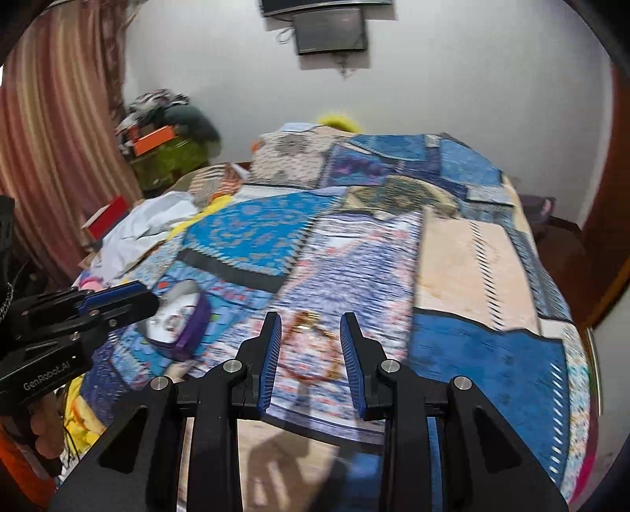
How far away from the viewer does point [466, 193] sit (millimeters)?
About 489 mm
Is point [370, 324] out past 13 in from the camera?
No
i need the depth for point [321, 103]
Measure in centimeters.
About 126.1 cm
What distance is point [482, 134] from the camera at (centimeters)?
About 103.7 cm
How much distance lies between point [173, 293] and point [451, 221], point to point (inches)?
About 16.6 in
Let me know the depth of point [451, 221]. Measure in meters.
About 0.338 m
